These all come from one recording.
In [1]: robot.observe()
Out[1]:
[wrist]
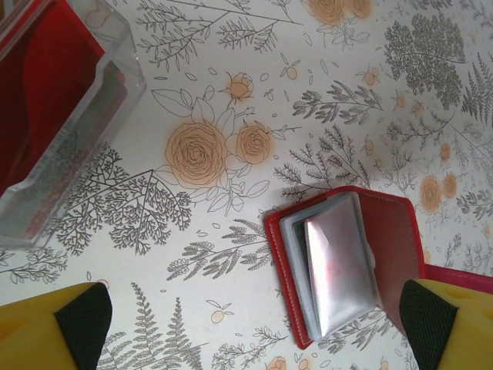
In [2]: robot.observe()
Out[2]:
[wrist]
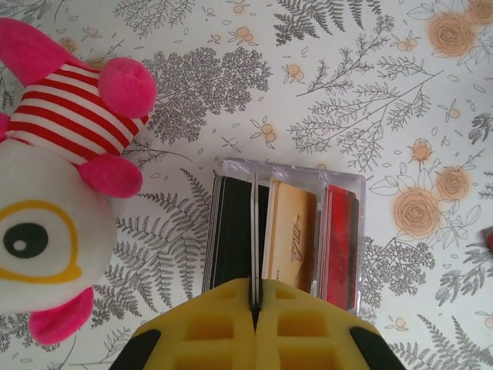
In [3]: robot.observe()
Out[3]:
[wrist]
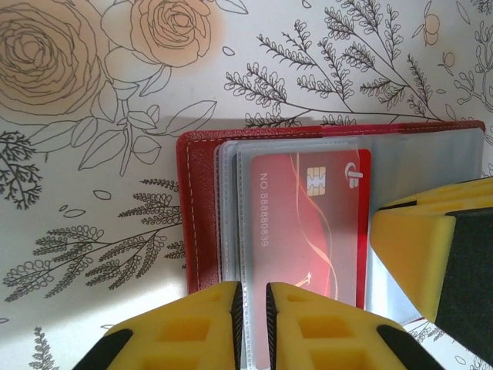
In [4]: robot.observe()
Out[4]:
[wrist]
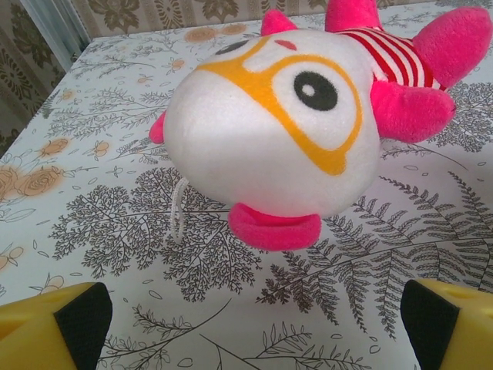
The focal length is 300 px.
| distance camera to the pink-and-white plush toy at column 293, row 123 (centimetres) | 12 |
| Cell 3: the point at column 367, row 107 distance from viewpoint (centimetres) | 13 |
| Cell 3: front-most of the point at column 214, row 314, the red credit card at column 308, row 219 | point at column 214, row 314 |
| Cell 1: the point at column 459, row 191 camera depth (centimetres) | 35 |
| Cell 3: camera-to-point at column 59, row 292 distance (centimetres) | 10 |
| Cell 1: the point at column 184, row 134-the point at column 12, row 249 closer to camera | point at column 12, row 249 |
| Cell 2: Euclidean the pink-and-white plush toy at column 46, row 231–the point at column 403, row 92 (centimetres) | 30 |
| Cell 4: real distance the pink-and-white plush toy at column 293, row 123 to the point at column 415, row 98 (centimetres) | 7 |
